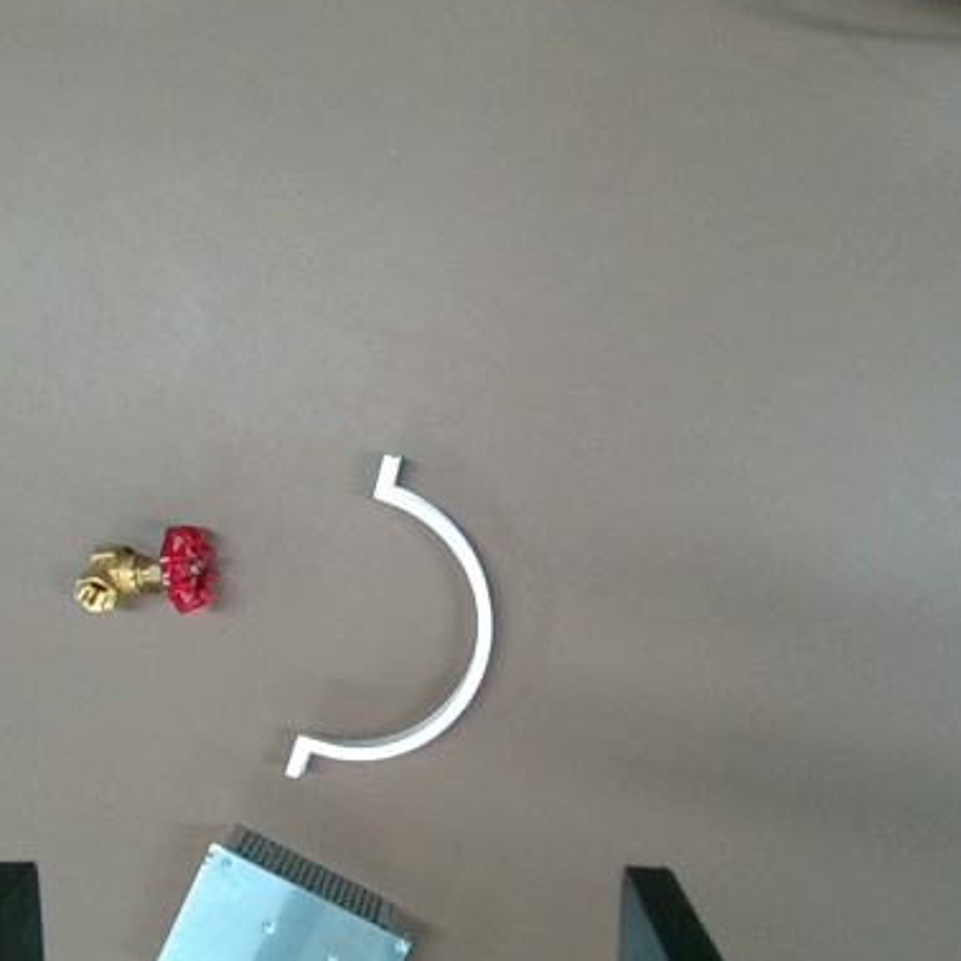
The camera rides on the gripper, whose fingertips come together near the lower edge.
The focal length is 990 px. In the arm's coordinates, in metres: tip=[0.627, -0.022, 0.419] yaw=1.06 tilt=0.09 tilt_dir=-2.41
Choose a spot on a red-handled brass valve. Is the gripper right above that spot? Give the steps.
Red-handled brass valve: at (184, 568)
Spot straight below the gripper: (438, 609)
Error right in the picture ≈ -0.139 m
Error up in the picture ≈ 0.030 m
Picture right, in the arm's axes = (cos(yaw), sin(yaw)) = (cos(1.06), sin(1.06)) = (0.489, 0.872)
Picture up, in the arm's axes = (-sin(yaw), cos(yaw)) = (-0.872, 0.489)
Move = error right × picture right + error up × picture up = -0.139 × (0.489, 0.872) + 0.030 × (-0.872, 0.489) = (-0.094, -0.107) m
Goal = tip + move = (0.627, -0.022) + (-0.094, -0.107) = (0.533, -0.129) m
Distance to move = √((-0.094)² + (-0.107)²) = 0.142 m
Lined up (within 0.02 m)? 0.142 ≥ 0.02, so no
